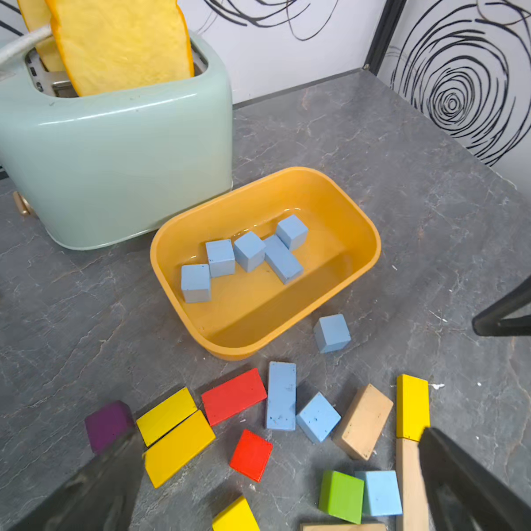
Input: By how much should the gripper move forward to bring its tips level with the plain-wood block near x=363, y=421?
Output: about 130 mm
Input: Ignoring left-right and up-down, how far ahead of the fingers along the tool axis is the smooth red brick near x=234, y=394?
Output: about 146 mm
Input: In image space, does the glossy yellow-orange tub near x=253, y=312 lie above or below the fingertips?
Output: above
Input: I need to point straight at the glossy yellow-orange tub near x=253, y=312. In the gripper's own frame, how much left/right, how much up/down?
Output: left: 31 mm, then down: 114 mm
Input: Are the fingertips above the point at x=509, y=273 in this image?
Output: no
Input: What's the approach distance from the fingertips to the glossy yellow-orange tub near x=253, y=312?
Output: about 227 mm
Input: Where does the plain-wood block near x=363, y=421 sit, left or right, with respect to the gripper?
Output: right
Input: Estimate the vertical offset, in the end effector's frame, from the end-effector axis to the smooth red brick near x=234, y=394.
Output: down: 149 mm
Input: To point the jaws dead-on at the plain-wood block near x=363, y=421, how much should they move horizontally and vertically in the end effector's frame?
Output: right: 81 mm, then down: 165 mm
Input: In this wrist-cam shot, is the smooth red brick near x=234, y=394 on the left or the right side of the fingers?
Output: left
